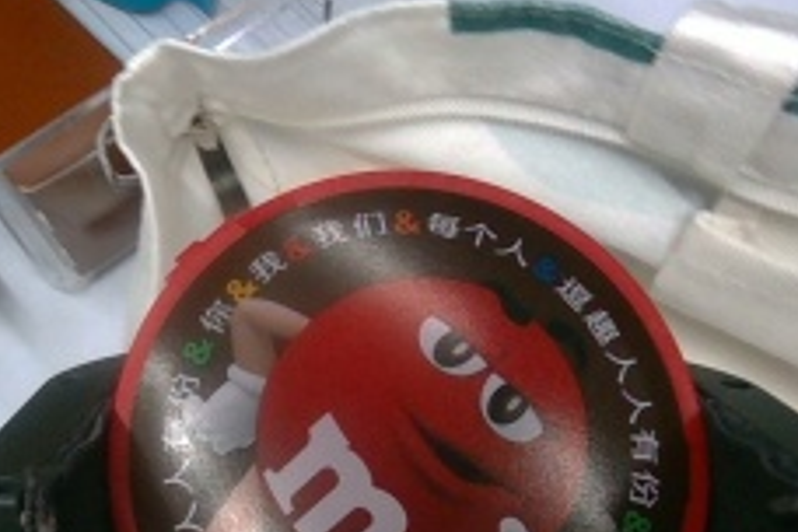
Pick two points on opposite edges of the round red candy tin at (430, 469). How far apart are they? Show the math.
Real size: about 6.4 cm
Edge pixels: (113, 469), (705, 469)
Size in the image = 705 - 113 = 592 px
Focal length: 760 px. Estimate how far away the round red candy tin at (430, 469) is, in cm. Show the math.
Depth = focal length * real size / size in the image = 760 * 6.4 / 592 = 8.2 cm
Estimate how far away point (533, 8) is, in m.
0.153
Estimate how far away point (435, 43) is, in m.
0.164
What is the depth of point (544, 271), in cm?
8.5
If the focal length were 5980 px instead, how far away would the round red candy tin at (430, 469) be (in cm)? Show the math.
Depth = focal length * real size / size in the image = 5980 * 6.4 / 592 = 64.6 cm
